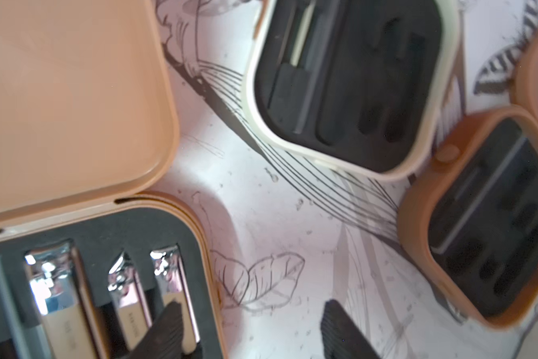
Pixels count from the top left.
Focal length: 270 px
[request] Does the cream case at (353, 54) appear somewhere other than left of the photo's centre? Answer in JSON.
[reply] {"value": "yes"}
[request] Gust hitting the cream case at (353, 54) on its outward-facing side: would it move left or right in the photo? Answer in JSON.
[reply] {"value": "left"}
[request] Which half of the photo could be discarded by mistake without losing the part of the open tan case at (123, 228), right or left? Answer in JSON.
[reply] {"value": "right"}
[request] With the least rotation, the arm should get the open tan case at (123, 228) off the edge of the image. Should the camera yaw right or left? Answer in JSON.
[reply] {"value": "right"}
